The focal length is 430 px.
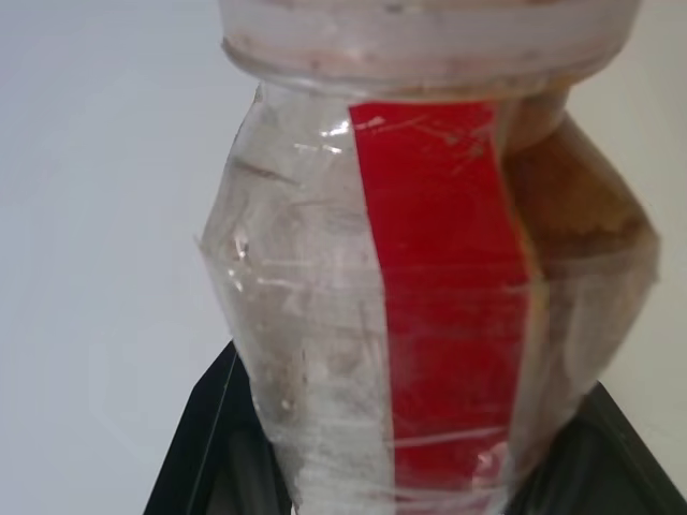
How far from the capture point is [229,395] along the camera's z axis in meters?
0.068
